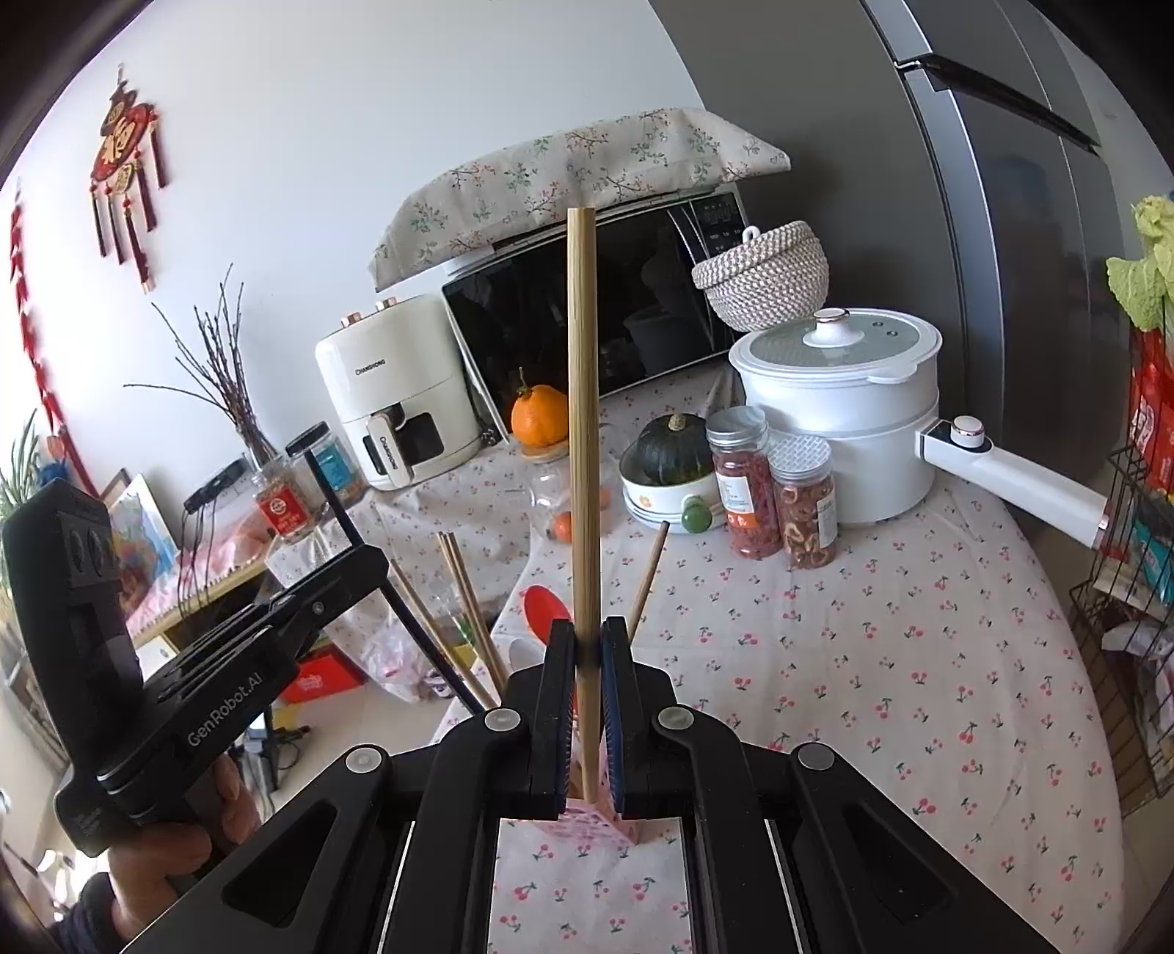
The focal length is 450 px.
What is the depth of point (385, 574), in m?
0.172
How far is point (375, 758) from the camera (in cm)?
6.5
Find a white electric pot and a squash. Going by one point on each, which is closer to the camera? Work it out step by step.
White electric pot: at (853, 379), depth ≈ 31.3 cm
Squash: at (540, 419), depth ≈ 50.8 cm
Depths: 31.3 < 50.8
Answer: white electric pot
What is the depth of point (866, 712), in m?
0.266
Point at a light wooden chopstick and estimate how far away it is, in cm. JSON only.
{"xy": [483, 643], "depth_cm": 25.6}
